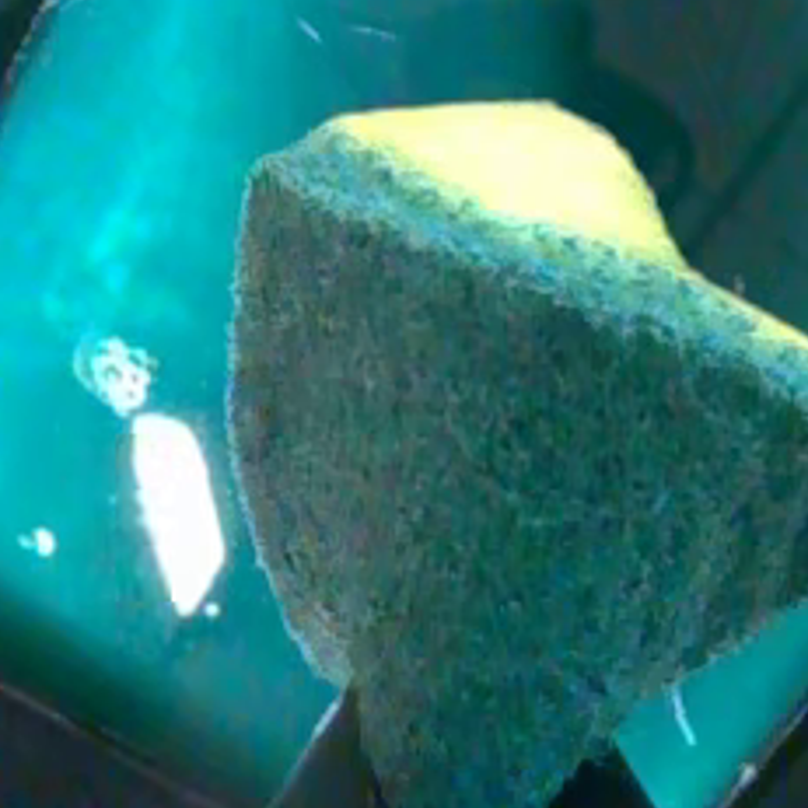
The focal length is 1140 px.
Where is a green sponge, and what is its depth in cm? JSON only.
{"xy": [554, 512], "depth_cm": 7.2}
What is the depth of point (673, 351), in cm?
6.9
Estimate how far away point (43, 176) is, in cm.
18.7
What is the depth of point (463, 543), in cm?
7.5
